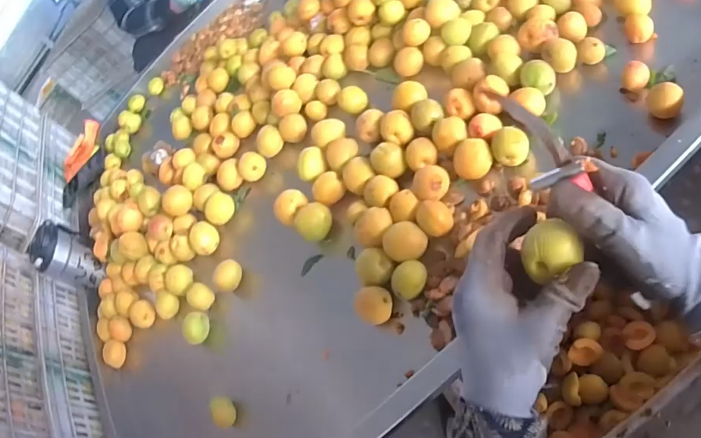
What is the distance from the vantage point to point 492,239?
303 millimetres

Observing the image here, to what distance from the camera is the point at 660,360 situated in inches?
18.85

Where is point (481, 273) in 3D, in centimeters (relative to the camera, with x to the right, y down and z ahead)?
(8.2, 3.5, 29.2)

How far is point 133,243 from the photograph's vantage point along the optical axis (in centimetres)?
76.5

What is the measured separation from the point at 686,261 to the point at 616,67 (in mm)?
383

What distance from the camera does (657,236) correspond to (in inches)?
9.57

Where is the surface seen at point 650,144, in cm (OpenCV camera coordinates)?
(32.9, -8.9, 45.5)

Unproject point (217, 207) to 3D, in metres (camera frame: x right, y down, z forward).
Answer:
(-0.208, -0.019, 0.724)

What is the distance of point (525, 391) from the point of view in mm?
267

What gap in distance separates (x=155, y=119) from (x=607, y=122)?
3.256 ft

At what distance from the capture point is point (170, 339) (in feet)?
2.381

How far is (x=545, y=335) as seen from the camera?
266 mm

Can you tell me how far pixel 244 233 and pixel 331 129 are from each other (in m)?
0.209

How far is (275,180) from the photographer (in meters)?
0.756

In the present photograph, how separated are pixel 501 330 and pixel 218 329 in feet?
1.644

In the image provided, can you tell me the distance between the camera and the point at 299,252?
64.6 cm
